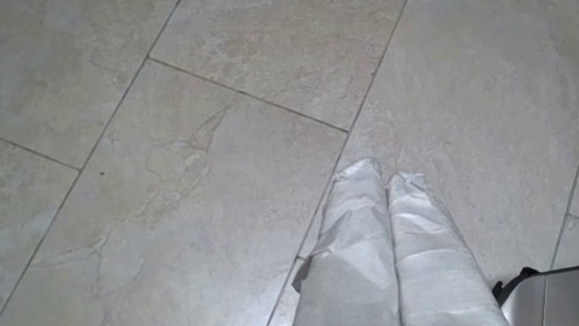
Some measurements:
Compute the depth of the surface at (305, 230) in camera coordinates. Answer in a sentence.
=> The depth at the surface at (305, 230) is 870 mm.
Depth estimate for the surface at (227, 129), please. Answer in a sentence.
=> The estimated depth of the surface at (227, 129) from the camera is 938 mm.
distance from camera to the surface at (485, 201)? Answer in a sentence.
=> The estimated depth of the surface at (485, 201) from the camera is 880 mm.
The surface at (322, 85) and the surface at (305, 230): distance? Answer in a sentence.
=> distance from the surface at (322, 85) to the surface at (305, 230) is roughly 235 mm
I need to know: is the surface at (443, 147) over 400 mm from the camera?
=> Yes
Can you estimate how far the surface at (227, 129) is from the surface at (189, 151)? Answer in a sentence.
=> The distance separating the surface at (189, 151) and the surface at (227, 129) is roughly 65 mm.
